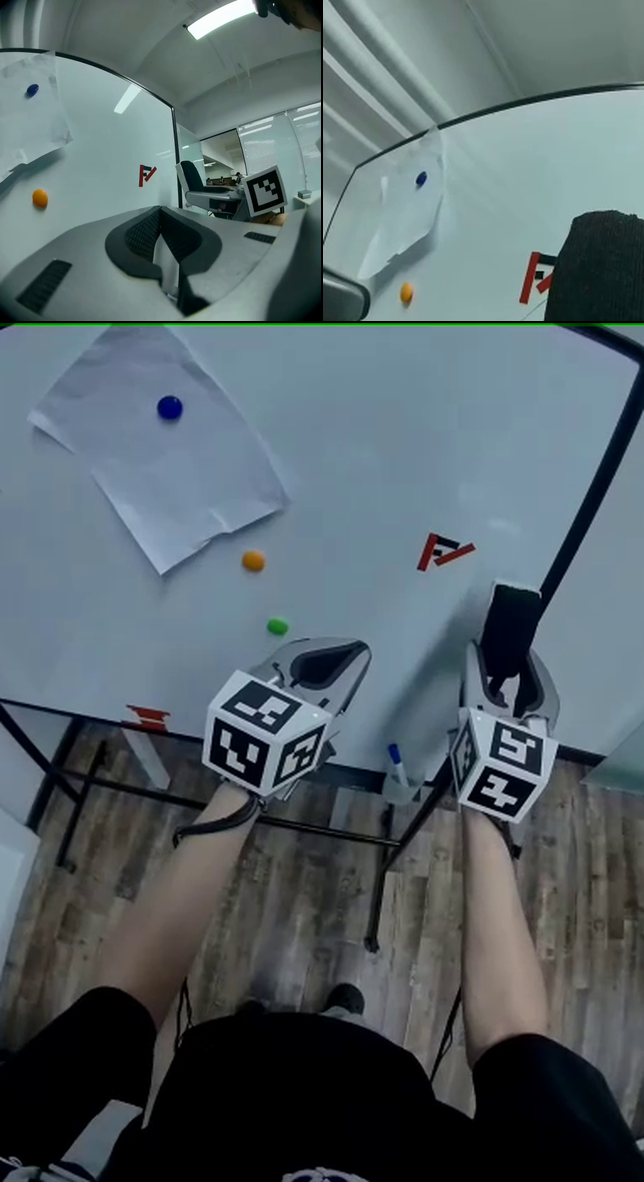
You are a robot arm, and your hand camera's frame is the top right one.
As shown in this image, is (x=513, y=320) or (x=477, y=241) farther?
(x=477, y=241)

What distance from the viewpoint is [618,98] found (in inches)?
11.75

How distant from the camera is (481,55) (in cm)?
201.6

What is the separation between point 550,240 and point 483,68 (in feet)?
6.650

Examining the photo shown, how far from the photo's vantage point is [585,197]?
217 millimetres

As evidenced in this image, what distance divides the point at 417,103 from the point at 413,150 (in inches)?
21.02

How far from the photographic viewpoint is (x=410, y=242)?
1.137 feet

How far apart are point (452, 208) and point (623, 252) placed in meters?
0.302

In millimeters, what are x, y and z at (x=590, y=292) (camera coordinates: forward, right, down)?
(77, 46, 62)

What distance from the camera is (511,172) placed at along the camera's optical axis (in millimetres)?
321

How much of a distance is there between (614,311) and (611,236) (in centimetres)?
4.2

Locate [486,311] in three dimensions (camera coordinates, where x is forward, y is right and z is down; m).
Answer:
(0.205, -0.011, 0.162)

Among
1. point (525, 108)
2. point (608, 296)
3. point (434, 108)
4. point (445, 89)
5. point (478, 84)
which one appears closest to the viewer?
point (608, 296)

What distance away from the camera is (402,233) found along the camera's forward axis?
399mm

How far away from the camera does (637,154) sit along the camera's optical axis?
21.0cm

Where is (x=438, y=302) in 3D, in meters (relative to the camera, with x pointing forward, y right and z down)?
(0.261, -0.076, 0.177)

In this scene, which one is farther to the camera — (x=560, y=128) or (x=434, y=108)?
(x=434, y=108)

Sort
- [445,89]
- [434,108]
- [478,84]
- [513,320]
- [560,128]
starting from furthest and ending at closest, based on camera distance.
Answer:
[478,84]
[445,89]
[434,108]
[560,128]
[513,320]

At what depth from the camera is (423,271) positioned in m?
0.315

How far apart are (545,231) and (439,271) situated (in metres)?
0.168

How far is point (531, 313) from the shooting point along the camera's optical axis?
0.171 metres

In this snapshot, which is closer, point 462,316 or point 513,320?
point 513,320

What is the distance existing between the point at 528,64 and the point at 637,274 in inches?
91.38
